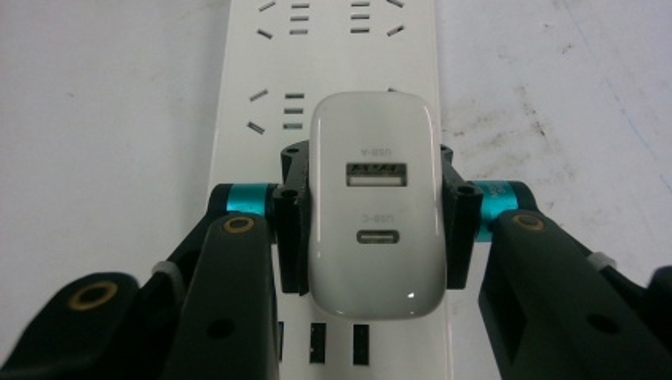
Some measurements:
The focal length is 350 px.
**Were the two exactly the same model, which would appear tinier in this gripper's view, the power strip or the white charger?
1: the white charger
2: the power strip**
2: the power strip

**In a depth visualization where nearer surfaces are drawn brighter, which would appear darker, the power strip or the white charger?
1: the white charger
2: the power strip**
2: the power strip

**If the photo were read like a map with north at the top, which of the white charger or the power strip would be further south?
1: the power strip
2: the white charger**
2: the white charger

